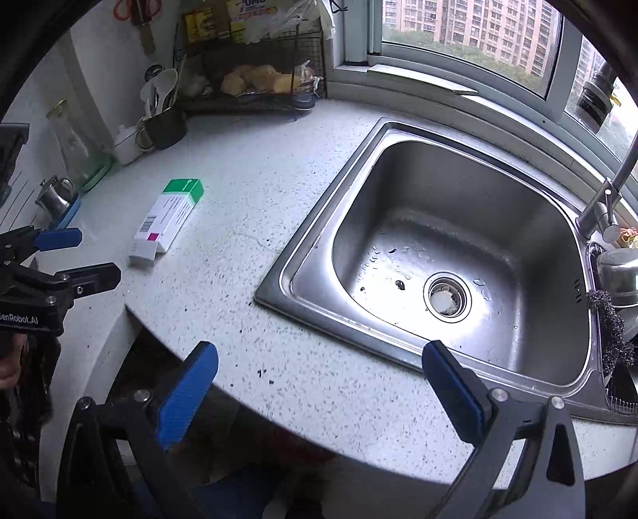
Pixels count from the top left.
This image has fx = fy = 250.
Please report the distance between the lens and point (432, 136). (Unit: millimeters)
372 mm.
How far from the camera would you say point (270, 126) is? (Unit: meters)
0.401 m.
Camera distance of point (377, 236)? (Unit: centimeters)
49.0 cm.
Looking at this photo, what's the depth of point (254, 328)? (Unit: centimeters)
20.6 cm.
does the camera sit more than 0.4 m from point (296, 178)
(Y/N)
N.
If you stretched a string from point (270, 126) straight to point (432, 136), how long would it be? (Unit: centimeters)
31.0 cm.
